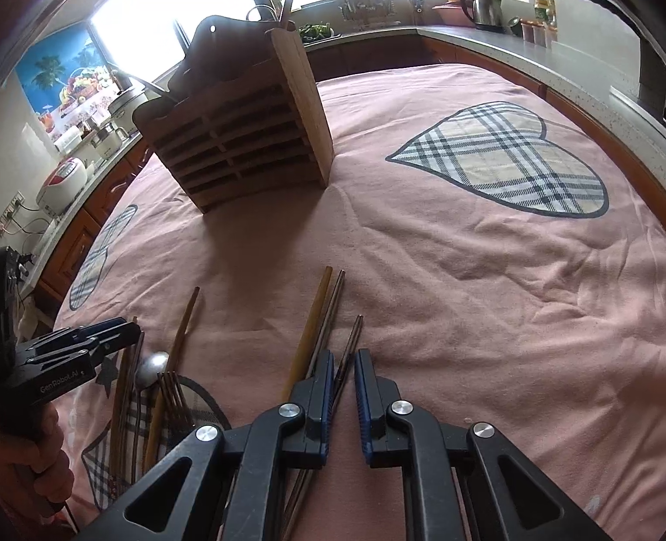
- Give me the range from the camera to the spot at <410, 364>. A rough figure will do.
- Roughly 11 centimetres.
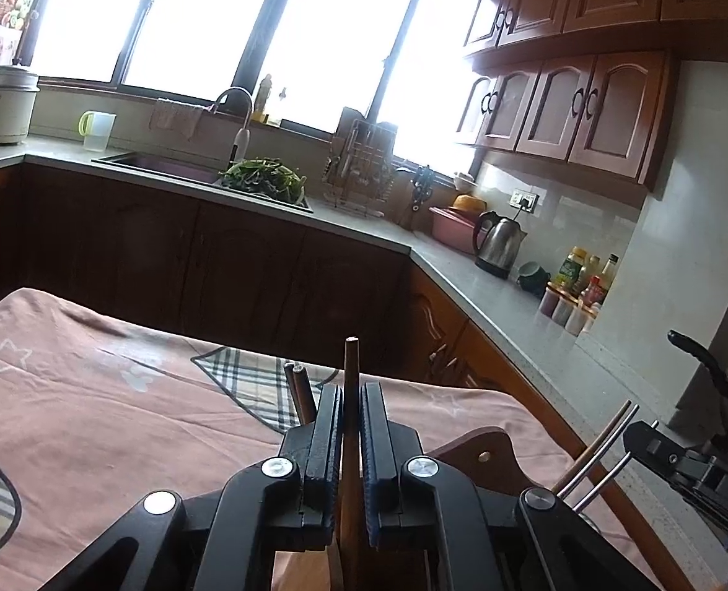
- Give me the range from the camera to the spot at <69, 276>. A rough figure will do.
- Roughly 105 centimetres.
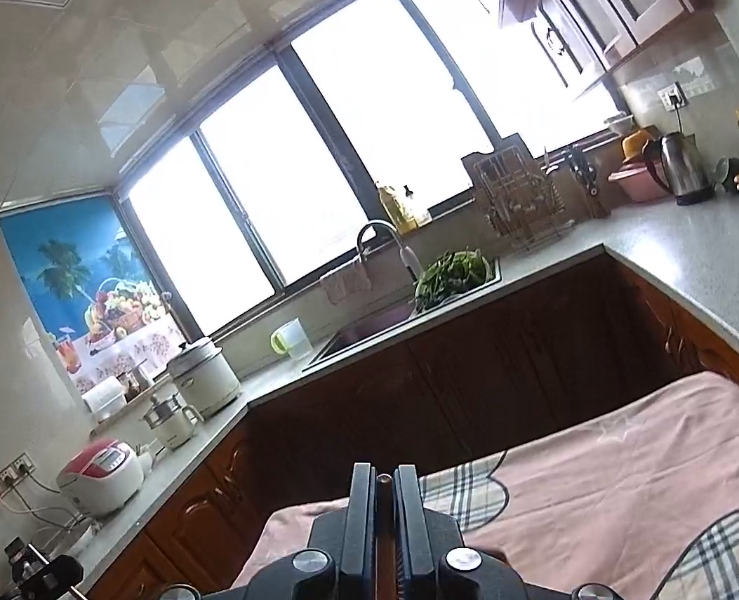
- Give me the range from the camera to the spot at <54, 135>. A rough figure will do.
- Roughly 148 centimetres.
